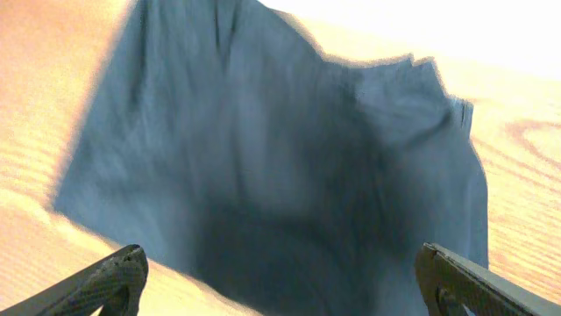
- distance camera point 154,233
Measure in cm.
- 23.9 cm
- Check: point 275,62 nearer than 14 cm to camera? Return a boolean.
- False
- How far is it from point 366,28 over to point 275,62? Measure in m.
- 0.139 m
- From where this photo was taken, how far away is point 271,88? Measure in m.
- 0.314 m
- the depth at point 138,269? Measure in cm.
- 8.9 cm
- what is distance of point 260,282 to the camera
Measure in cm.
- 22.0 cm
